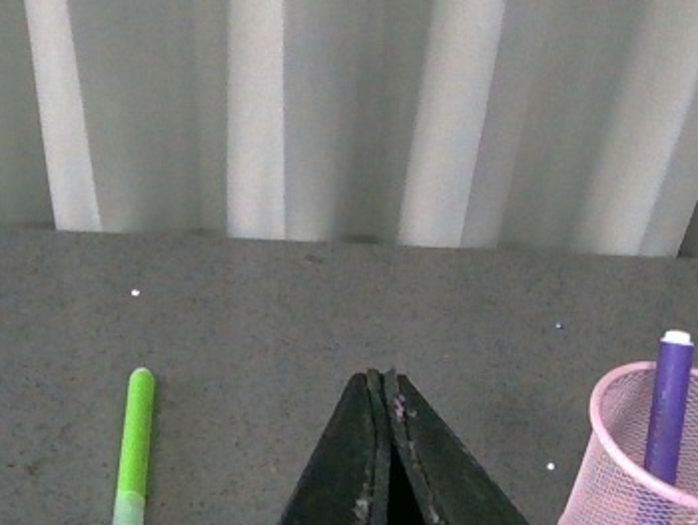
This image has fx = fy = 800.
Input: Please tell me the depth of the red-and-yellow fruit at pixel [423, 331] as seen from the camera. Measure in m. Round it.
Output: I don't see the red-and-yellow fruit anywhere in the frame.
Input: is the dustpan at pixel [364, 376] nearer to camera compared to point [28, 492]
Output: I can't find the dustpan in this picture.
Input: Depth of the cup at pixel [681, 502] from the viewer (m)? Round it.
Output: 0.34 metres
